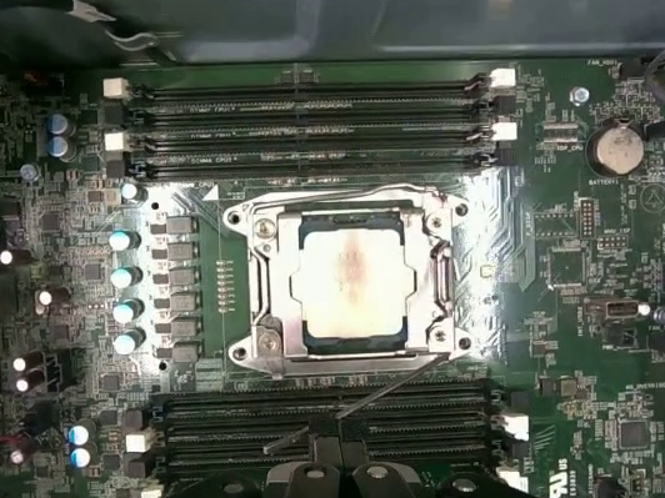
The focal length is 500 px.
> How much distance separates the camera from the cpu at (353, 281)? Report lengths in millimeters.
201 millimeters
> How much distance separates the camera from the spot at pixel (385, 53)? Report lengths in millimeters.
202 millimeters
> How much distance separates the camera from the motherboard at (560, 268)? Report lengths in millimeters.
217 millimeters
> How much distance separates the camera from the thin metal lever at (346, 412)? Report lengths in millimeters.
208 millimeters
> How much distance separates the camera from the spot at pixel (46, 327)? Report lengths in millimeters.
199 millimeters
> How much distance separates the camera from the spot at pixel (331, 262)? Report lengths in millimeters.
200 millimeters
